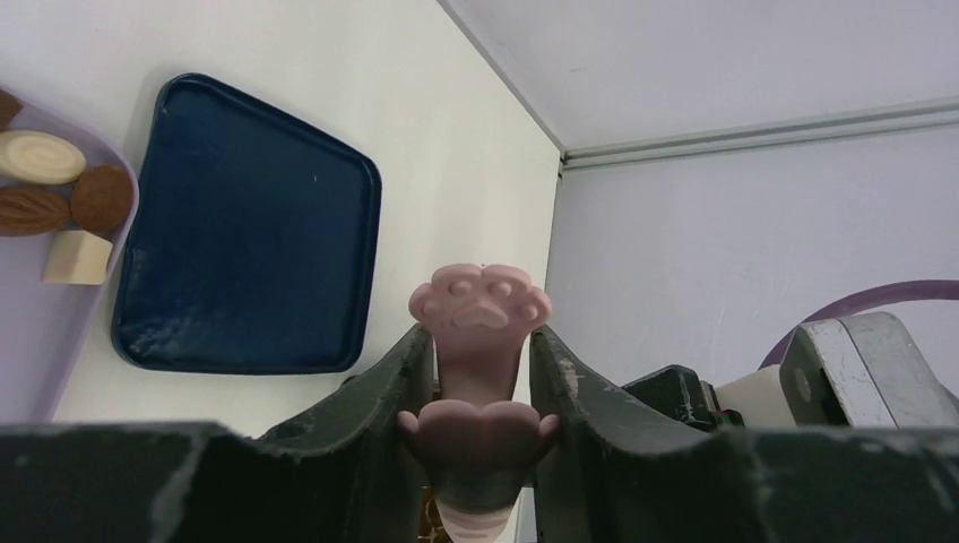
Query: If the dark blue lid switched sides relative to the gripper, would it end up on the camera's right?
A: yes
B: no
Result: A: yes
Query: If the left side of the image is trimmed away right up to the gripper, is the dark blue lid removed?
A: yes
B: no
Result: A: yes
